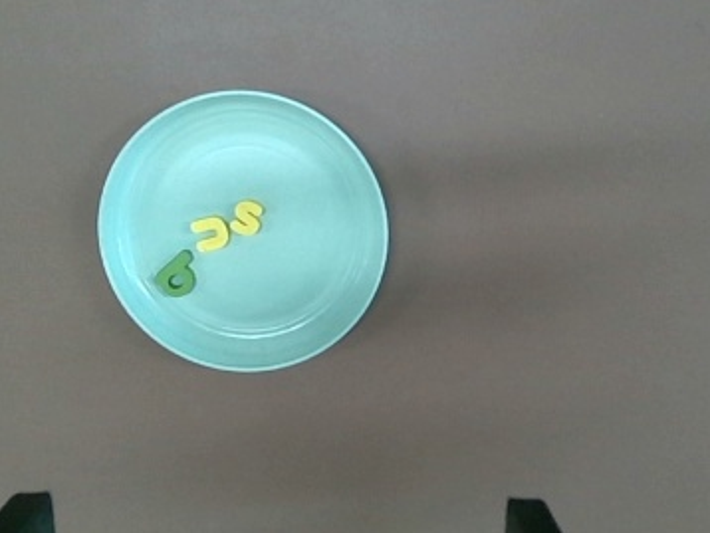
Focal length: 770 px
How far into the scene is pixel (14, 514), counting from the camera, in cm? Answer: 13.8 cm
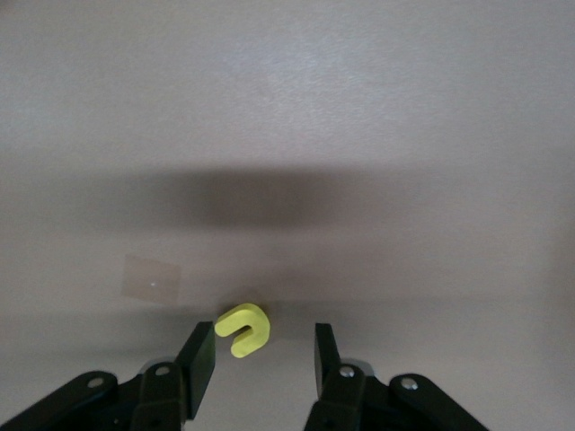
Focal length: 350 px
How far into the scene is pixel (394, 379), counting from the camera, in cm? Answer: 11.1 cm
